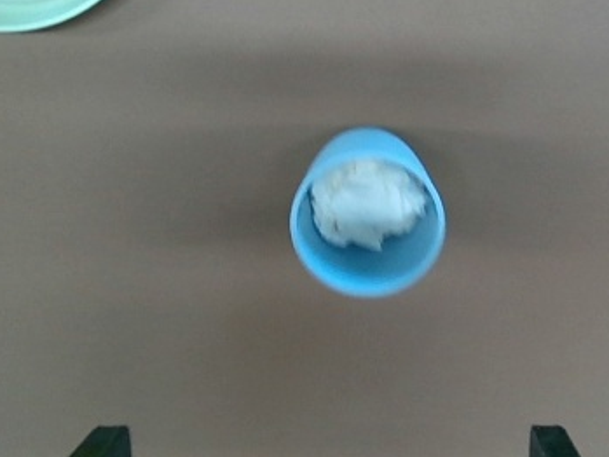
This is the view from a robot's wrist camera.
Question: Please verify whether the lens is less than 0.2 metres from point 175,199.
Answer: No

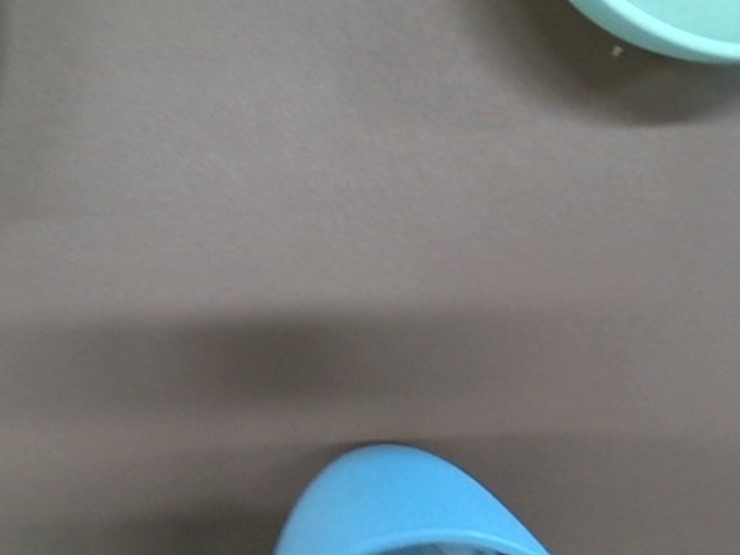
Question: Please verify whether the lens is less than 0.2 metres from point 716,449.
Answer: No

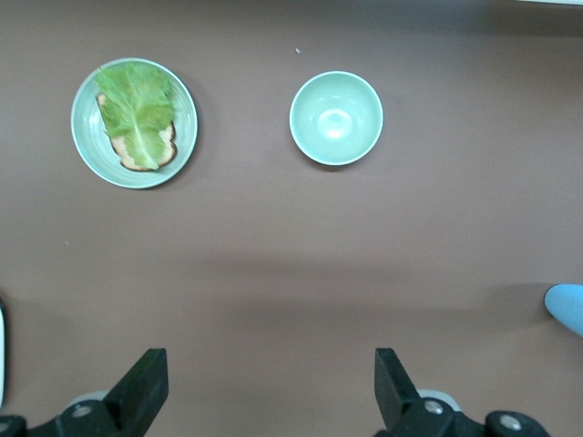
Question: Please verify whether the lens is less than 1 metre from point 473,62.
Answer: Yes

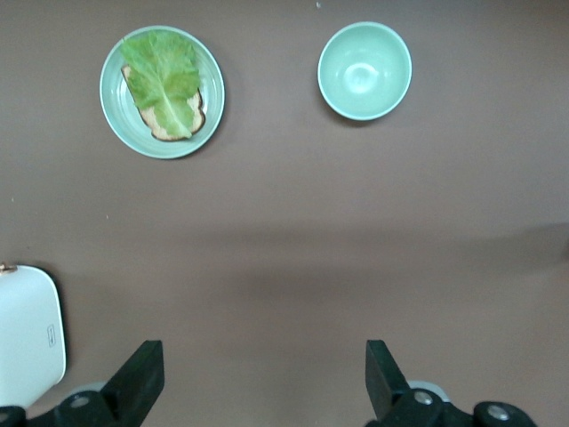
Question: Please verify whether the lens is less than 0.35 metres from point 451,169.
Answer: No

